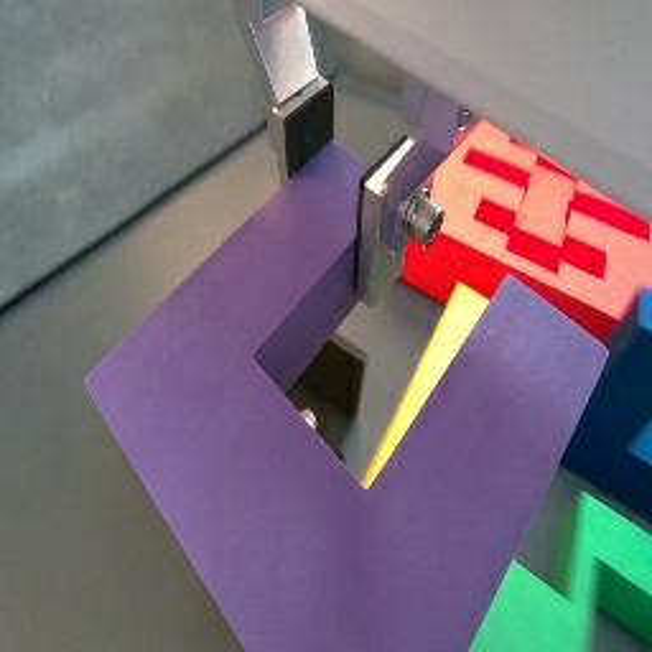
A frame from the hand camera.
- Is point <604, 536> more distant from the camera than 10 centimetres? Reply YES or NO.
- YES
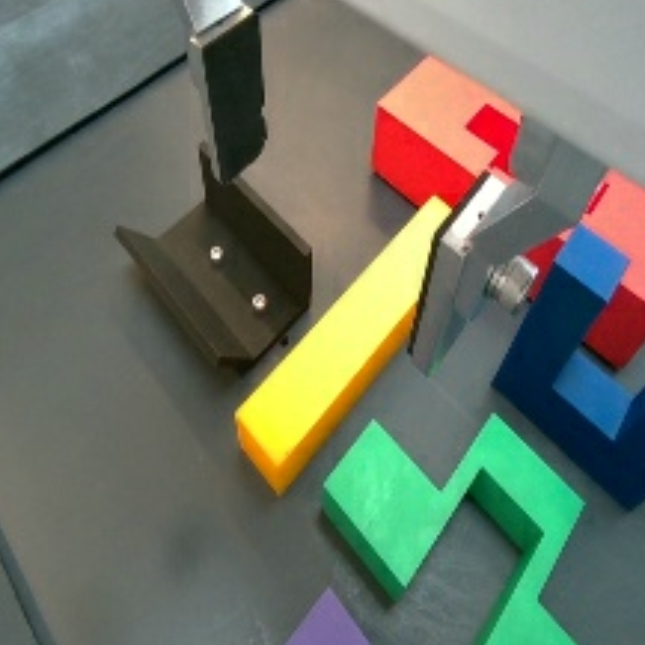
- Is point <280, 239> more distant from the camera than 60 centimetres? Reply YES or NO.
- NO
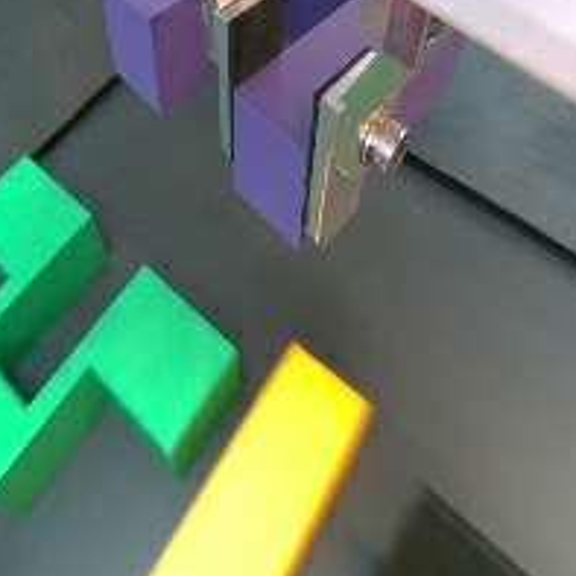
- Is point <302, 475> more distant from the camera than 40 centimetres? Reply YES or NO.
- NO
